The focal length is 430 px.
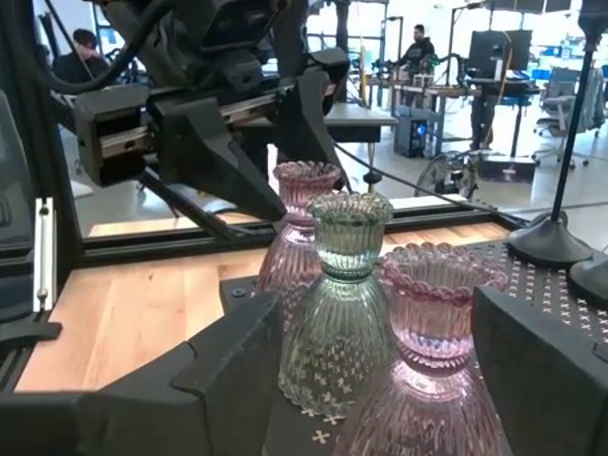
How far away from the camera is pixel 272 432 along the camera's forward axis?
196 mm

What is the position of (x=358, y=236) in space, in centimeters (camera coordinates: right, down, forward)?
(2.4, 0.4, 18.6)

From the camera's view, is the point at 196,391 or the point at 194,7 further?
the point at 194,7

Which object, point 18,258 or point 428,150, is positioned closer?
point 18,258

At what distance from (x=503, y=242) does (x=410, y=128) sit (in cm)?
516.8

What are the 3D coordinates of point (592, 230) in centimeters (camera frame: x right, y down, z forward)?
(222.5, 1.4, 313.0)

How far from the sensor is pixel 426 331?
0.14m

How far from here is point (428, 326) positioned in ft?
0.45

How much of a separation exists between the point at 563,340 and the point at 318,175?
0.19m

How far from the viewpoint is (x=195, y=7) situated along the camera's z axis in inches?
9.27

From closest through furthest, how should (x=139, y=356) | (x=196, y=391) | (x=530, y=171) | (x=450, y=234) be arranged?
(x=196, y=391) → (x=139, y=356) → (x=450, y=234) → (x=530, y=171)

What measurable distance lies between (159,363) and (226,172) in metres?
0.18

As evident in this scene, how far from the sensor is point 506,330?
8.5 cm

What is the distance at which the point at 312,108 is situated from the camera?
0.28 meters

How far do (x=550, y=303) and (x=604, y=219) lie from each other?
149.94 inches

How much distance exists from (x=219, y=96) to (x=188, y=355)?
216 mm

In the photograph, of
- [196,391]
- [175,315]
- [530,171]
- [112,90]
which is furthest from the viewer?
[530,171]

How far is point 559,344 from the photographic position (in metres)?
0.07

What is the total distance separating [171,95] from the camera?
0.24m

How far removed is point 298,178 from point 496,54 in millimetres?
5253

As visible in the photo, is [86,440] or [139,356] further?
[139,356]

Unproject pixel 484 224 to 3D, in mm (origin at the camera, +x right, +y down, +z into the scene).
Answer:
(353, -7, 814)

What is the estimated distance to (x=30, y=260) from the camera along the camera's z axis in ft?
2.10
